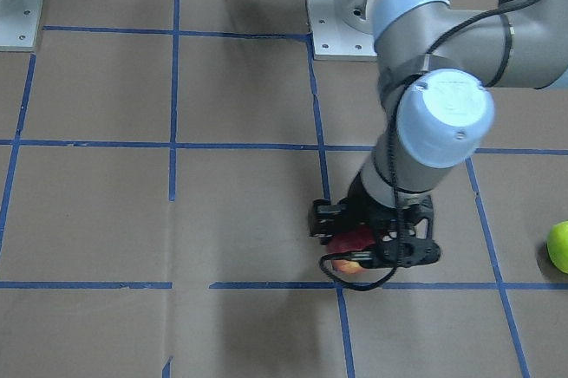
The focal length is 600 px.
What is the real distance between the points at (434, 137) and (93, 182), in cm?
56.4
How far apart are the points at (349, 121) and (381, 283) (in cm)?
29.1
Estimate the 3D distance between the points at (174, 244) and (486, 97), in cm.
49.2
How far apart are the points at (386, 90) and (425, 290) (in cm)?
39.0
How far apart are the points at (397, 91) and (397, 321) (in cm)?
39.6
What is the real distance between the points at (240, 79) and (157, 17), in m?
0.20
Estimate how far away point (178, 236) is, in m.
0.89
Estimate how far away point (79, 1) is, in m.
1.12
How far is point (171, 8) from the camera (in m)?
1.12
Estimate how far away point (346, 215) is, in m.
0.72
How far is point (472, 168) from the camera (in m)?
0.97
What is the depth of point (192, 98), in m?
1.02
